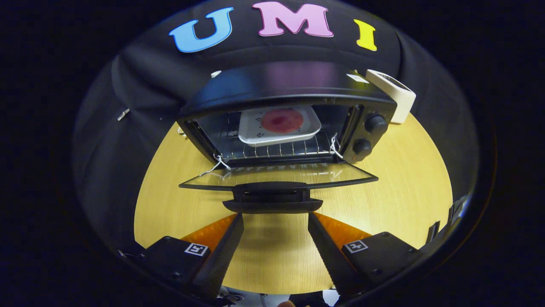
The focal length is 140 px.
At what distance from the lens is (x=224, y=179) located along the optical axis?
0.28m

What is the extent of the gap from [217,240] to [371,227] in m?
0.27

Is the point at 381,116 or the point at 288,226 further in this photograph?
the point at 288,226

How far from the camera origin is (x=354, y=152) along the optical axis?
225 millimetres

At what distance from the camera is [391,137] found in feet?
1.01

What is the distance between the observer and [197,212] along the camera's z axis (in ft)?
0.82

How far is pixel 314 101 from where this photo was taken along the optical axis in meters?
0.14

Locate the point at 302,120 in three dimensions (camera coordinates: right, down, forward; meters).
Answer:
(0.053, -0.088, 0.267)

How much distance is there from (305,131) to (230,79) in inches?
7.11

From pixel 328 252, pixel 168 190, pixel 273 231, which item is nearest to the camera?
pixel 328 252

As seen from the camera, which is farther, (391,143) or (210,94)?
(391,143)

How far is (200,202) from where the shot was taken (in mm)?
264

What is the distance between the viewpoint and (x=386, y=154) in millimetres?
280

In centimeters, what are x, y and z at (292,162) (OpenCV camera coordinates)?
(3.1, 0.7, 26.8)

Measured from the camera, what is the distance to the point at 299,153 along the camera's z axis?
0.841 ft

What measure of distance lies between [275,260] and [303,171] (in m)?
0.20

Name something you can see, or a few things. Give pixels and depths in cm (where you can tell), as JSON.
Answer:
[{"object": "white square plate", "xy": [279, 124], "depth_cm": 26.9}, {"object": "black door handle", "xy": [272, 200]}, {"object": "wire rack", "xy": [272, 150]}, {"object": "black toaster oven", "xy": [289, 87], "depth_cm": 15.6}]

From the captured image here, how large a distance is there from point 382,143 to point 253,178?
35.4 centimetres
